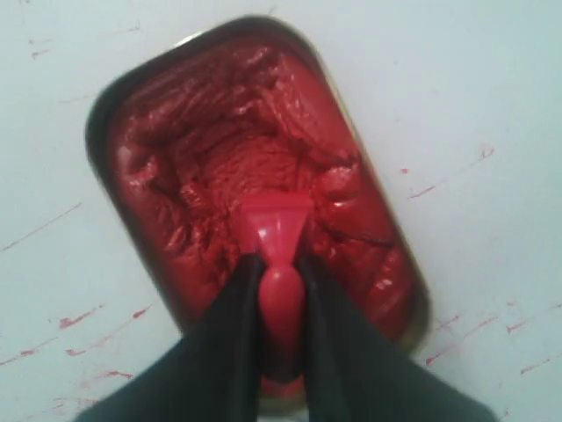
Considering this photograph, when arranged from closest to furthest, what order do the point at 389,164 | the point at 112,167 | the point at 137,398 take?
the point at 137,398 → the point at 112,167 → the point at 389,164

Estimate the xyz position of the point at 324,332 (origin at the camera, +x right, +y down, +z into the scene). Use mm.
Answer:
(8, 26, 82)

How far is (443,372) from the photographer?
183 millimetres

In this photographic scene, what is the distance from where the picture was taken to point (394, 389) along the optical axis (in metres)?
0.06

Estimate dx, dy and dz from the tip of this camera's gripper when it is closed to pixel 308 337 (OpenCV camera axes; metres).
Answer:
(0.005, -0.001, -0.021)

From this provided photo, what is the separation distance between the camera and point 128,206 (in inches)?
5.87

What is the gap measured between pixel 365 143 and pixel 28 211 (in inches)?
5.13

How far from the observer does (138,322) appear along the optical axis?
0.552ft

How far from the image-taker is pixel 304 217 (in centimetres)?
11.5

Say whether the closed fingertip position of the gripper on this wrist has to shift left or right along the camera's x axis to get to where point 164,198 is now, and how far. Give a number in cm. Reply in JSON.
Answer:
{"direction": "left", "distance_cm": 4.2}

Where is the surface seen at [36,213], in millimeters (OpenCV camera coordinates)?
(-90, 7, 161)

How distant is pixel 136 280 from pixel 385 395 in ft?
0.42

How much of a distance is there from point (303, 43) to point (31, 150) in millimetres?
109

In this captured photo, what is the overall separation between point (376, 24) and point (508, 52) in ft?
0.18

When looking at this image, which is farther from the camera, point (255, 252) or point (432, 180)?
point (432, 180)

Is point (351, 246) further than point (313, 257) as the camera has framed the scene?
Yes

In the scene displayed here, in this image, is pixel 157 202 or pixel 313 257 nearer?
pixel 313 257

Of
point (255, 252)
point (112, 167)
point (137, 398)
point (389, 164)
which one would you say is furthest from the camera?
point (389, 164)

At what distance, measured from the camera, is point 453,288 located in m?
0.18

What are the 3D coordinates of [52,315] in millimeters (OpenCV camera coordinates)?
(-86, 46, 165)

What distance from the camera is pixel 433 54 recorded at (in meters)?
0.17

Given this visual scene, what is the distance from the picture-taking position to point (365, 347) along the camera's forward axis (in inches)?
2.98

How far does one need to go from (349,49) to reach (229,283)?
11.0cm

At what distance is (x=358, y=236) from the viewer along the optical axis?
0.526 ft

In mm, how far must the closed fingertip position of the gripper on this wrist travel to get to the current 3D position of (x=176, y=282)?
51

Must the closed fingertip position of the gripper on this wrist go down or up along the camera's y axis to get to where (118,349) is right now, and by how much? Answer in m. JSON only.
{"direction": "down", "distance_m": 0.027}

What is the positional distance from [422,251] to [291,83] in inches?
3.42
